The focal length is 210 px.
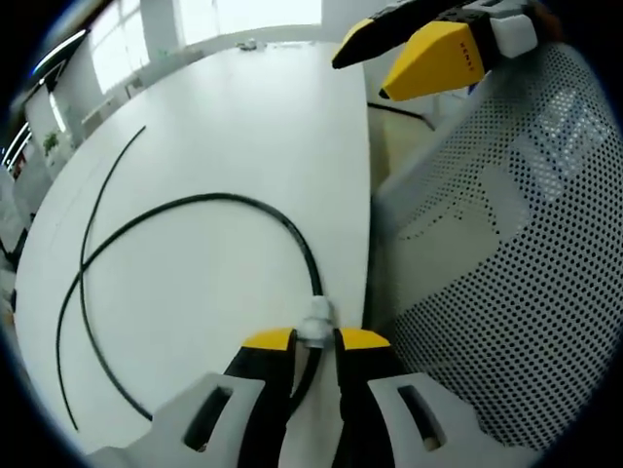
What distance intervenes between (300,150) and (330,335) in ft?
0.641

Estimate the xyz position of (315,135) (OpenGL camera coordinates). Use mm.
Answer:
(2, 130, -244)

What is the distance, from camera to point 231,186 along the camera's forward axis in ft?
0.630

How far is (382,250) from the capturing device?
6.80 inches

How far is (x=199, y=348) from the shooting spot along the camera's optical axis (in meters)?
0.113

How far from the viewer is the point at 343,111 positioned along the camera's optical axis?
0.288m

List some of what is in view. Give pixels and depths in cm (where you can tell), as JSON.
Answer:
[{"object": "black cable", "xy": [209, 198]}, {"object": "white cable gland", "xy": [316, 320]}, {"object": "table", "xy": [253, 107], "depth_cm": 29.5}]

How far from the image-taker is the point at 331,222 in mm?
172

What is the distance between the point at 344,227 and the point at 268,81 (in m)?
0.451

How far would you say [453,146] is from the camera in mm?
108

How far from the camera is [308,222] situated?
0.560ft

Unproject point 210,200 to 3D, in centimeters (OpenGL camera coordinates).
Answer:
(-10.2, 3.5, -18.2)

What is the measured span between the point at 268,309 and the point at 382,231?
11.6 centimetres

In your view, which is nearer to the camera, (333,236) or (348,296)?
(348,296)

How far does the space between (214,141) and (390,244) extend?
0.254 m

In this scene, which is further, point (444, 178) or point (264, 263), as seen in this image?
point (264, 263)

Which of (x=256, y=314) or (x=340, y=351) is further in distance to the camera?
(x=256, y=314)

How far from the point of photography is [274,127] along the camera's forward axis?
0.833 ft
